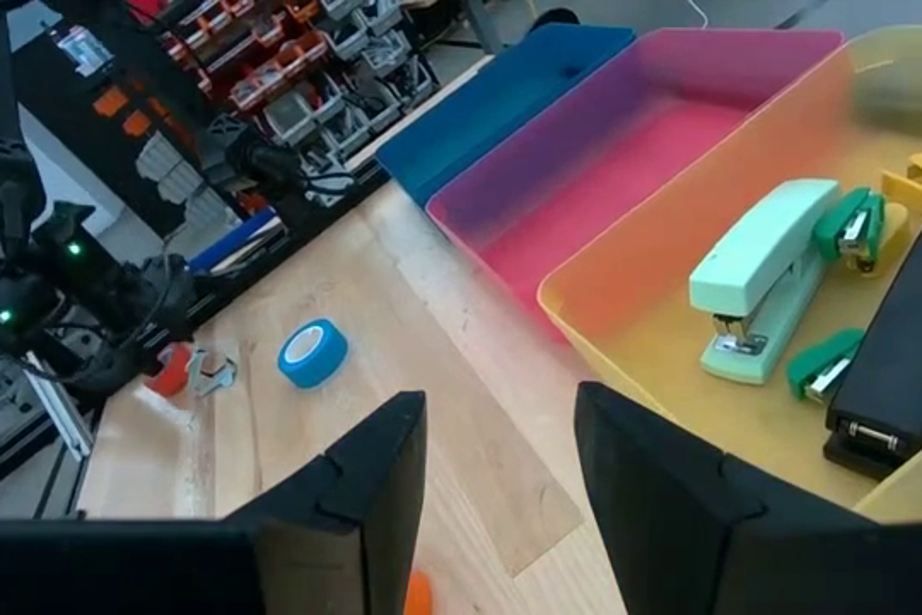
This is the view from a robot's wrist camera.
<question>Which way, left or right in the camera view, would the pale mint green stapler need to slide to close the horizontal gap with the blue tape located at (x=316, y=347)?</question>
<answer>Left.</answer>
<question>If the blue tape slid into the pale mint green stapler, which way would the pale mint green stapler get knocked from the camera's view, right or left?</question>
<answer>Right.</answer>
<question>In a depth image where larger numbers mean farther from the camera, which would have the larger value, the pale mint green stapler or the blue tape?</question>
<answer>The blue tape.</answer>
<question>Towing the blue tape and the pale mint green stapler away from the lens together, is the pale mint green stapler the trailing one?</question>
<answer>Yes.</answer>
